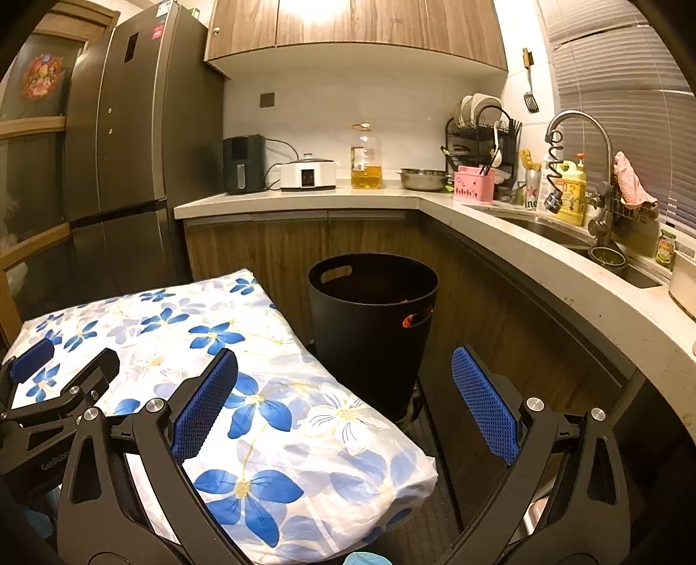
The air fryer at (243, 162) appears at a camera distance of 45.1 inches.
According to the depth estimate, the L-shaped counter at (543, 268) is 11.8 inches from the camera.
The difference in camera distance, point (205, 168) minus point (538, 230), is 13.8 inches.
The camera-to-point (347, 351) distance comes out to 15.4 inches.
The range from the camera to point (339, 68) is 46.0 inches.
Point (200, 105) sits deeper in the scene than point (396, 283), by 16.1 inches.
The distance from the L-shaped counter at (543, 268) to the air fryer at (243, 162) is 50.3 inches.
